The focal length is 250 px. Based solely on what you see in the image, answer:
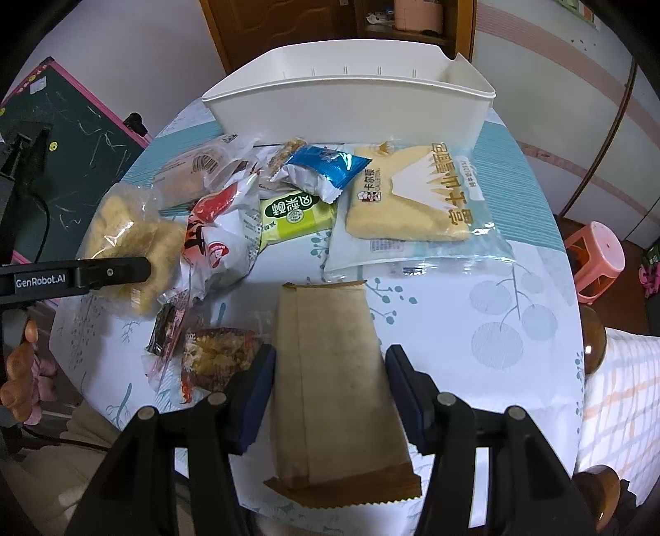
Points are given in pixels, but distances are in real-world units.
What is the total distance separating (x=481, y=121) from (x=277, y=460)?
0.956ft

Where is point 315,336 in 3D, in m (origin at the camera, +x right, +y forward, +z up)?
(-0.008, 0.124, -0.026)

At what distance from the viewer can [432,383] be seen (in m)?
0.085

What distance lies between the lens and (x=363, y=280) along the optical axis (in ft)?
0.572

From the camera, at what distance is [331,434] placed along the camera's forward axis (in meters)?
0.088

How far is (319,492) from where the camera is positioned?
0.070 meters

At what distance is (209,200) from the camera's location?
14.8cm

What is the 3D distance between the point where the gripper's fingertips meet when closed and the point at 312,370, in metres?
0.022

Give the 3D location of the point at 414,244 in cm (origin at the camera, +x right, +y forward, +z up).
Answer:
(6.1, 17.6, 2.9)

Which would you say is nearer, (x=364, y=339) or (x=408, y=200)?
(x=364, y=339)

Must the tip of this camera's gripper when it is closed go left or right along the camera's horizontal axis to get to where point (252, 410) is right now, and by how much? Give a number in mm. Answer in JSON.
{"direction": "left", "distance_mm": 30}

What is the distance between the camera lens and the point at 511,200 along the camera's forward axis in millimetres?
192

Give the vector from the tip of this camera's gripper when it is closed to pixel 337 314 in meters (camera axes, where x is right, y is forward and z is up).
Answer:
(0.003, 0.006, 0.020)

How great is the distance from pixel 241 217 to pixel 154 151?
0.397 metres

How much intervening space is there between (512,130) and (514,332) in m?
0.987

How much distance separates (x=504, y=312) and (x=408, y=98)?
0.195m

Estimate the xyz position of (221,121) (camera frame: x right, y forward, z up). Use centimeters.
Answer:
(-12.6, 22.8, 18.9)

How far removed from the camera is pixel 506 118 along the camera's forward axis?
2.012 feet

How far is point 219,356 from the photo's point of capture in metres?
0.132

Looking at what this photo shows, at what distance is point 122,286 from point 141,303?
2.3cm

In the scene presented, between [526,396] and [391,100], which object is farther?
[391,100]

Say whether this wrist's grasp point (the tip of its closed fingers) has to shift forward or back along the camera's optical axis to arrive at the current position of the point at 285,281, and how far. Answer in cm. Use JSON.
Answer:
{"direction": "forward", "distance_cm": 5.3}

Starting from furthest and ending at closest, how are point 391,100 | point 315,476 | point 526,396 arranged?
1. point 391,100
2. point 526,396
3. point 315,476

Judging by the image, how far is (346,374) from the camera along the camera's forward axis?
0.357 feet

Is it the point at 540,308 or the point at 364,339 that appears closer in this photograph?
the point at 364,339

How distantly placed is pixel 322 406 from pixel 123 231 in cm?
16.6

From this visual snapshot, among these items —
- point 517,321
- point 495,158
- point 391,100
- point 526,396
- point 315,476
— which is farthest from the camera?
point 495,158
